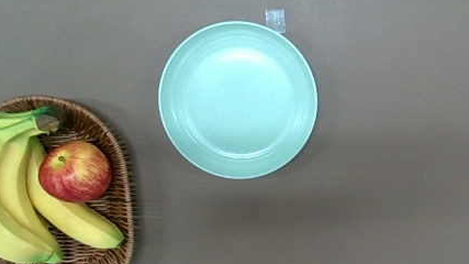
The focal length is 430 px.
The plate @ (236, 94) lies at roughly 55 centimeters from the camera.
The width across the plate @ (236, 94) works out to 20 centimeters.
